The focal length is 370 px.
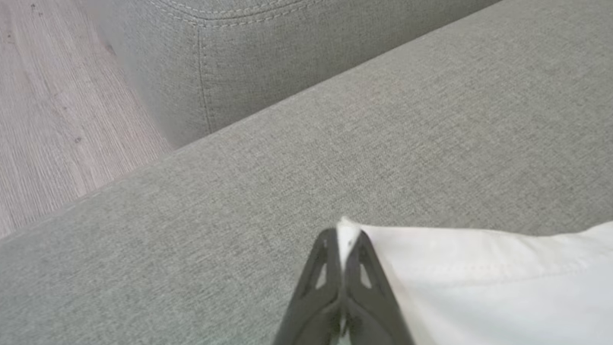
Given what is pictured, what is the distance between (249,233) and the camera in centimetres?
15.6

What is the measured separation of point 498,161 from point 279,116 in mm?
110

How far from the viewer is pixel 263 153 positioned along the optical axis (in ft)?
0.601

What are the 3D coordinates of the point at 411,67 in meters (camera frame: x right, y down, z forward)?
(0.059, -0.058, 0.209)

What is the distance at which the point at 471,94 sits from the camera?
186mm

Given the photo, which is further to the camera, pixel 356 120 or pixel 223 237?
pixel 356 120

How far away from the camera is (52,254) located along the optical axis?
0.166 metres

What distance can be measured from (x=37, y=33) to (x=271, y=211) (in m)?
0.817

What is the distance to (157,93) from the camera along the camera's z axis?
1.085 feet

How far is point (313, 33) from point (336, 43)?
0.068ft

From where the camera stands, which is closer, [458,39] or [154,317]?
[154,317]

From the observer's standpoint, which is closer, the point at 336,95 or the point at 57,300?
the point at 57,300

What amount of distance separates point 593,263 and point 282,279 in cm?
12.0

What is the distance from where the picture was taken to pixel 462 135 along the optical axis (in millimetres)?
172

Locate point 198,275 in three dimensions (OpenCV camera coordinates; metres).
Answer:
(-0.043, 0.041, 0.149)

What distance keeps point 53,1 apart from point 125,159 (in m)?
0.423

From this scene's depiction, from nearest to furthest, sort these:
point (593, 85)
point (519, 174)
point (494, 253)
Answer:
point (494, 253) < point (519, 174) < point (593, 85)

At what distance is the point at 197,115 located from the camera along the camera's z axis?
1.038 ft

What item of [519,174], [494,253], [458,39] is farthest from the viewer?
[458,39]

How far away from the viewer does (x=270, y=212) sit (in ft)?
0.526

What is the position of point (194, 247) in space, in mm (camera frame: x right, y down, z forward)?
(-46, 31, 156)

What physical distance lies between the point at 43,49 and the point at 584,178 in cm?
86.9

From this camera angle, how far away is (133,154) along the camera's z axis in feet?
2.035
